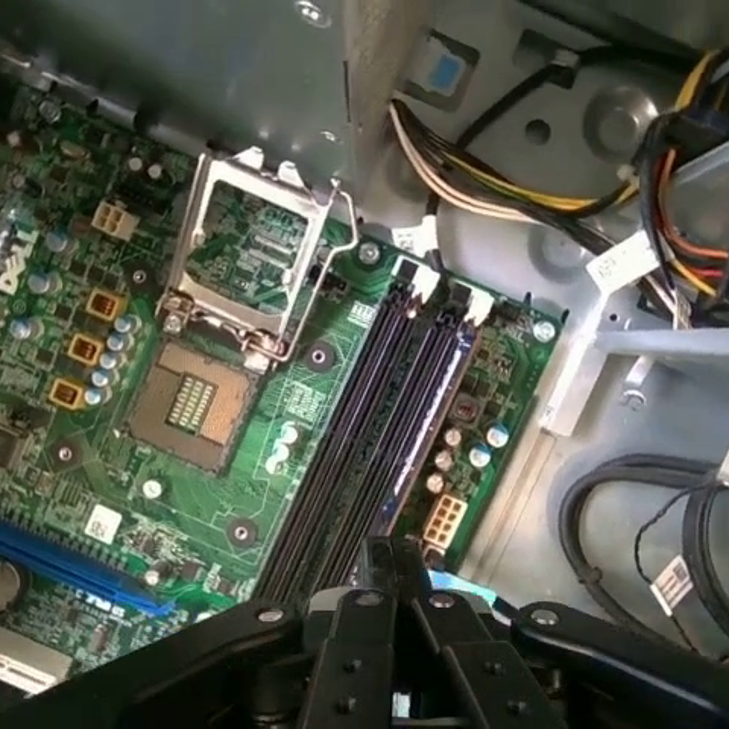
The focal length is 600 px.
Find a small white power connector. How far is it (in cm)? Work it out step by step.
Pixel: (441, 524)
Edge pixels: (431, 549), (454, 497)
Size in pixels = sqrt((454 - 431)**2 + (549 - 497)**2) = 57 px
Actual size ~ 2.1 cm
Distance = focal length * actual size / size in pixels = 600 * 2.1 / 57 = 22.1 cm
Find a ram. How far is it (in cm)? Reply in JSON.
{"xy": [429, 412], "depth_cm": 20.2}
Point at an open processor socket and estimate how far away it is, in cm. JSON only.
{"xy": [193, 404], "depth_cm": 22.9}
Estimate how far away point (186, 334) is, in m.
0.23
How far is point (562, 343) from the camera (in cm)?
23.5
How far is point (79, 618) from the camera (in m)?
0.23
